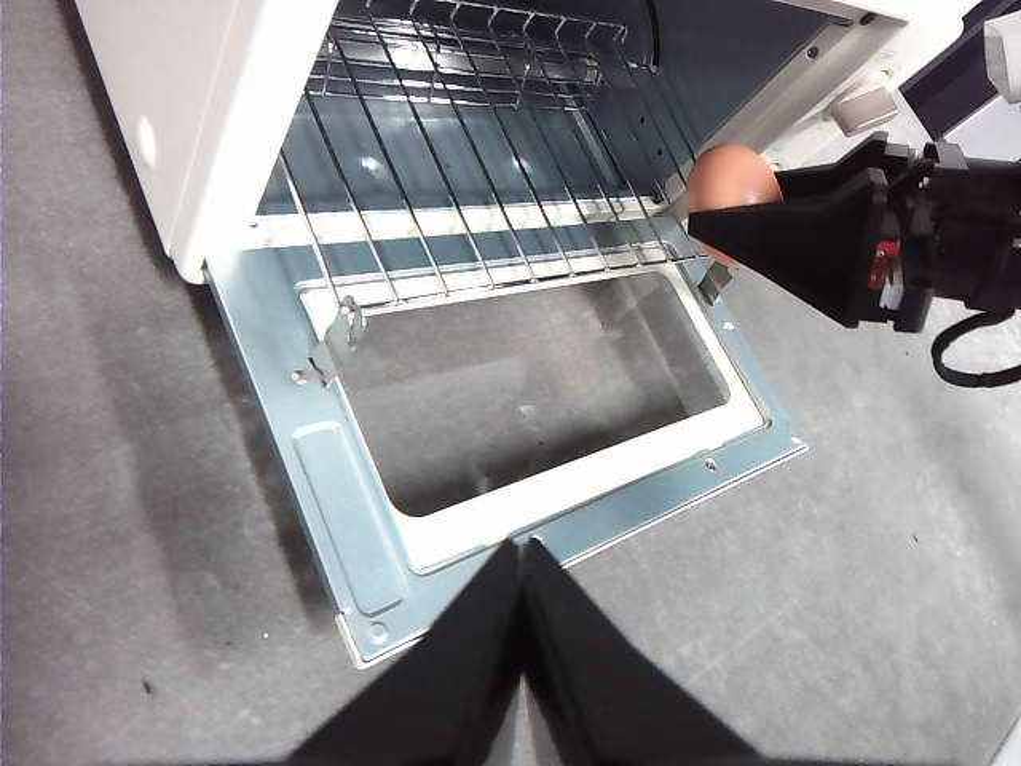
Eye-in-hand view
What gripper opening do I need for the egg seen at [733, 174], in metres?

roughly 0.038 metres

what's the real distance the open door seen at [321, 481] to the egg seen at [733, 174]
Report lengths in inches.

Somewhere around 8.9 inches.

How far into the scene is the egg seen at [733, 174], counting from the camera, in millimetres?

Estimated at 335 millimetres.

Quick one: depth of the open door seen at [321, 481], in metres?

Depth: 0.261 metres.

